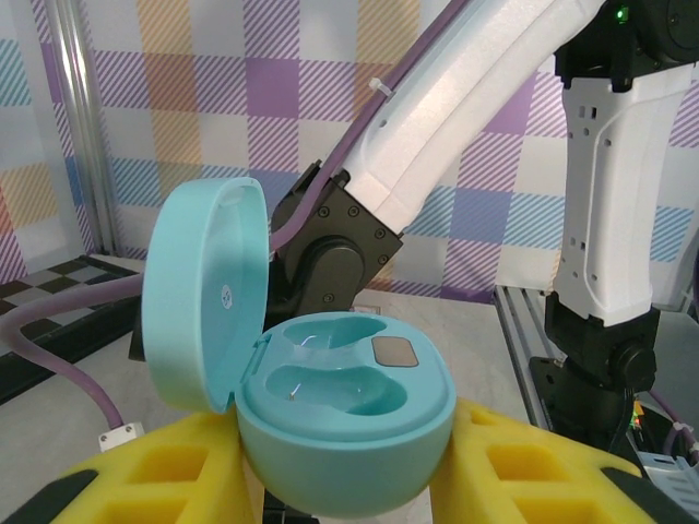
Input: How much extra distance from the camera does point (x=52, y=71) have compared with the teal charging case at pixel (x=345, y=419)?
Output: ~24.3 inches
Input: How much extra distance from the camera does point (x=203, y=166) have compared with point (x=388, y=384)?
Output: ~26.5 inches
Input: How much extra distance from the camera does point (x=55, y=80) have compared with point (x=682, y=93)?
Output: ~16.4 inches
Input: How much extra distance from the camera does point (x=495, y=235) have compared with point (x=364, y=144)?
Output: ~18.1 inches
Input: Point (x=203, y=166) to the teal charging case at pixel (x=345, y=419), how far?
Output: ~29.7 inches
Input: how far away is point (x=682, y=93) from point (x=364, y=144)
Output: ~8.5 inches
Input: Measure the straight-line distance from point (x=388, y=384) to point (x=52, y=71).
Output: ~33.2 inches
